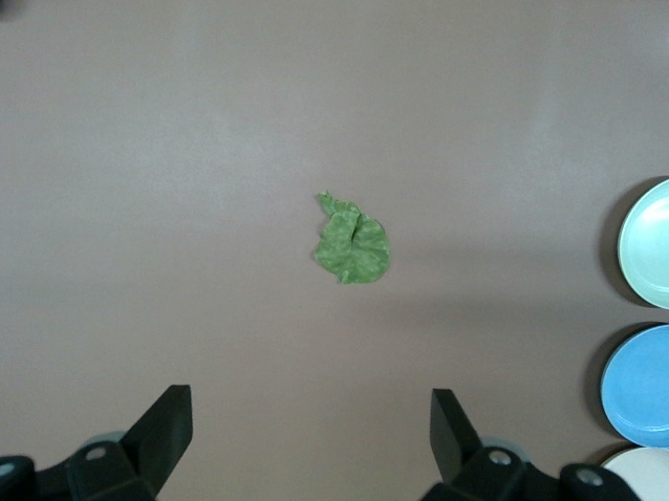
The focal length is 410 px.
lettuce (x, y)	<352, 240>
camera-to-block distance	no block in view
